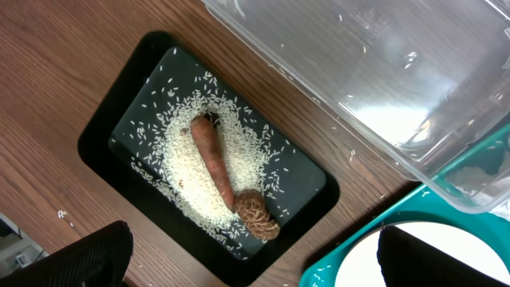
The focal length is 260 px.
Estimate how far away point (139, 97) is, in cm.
32.3
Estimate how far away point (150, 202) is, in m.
0.34
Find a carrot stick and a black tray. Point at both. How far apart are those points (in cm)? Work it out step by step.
Carrot stick: pixel (202, 131), depth ~ 29.6 cm
Black tray: pixel (108, 150), depth ~ 34.6 cm
Difference in the image plane ~ 13.9 cm
Depth difference = 34.6 - 29.6 = 5.0 cm
Straight-line distance = sqrt(difference in the image plane**2 + depth difference**2) = sqrt(13.9**2 + 5.0**2) = 14.8 cm
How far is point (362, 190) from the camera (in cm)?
30.7
